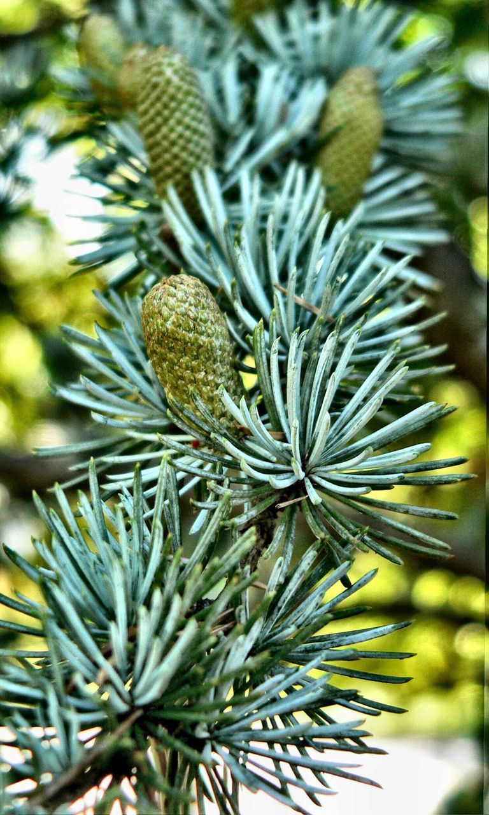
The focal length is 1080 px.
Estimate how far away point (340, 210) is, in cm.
28.5
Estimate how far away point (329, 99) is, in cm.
29.2
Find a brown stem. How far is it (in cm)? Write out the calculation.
Location: (262, 535)
Opposite edges: (250, 569), (274, 505)
Apparent size = √((274 − 250)² + (569 − 505)²) = 68 px
Physical size ≈ 1.3 cm
Distance = focal length × physical size ÷ apparent size = 1080 × 1.3 ÷ 68 = 20.6 cm
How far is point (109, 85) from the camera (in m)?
0.302
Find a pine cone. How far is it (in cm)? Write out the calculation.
Location: (174, 122)
Opposite edges: (162, 46), (191, 214)
Apparent size = √((191 − 162)² + (214 − 46)²) = 170 px
Physical size ≈ 4.2 cm
Distance = focal length × physical size ÷ apparent size = 1080 × 4.2 ÷ 170 = 26.7 cm
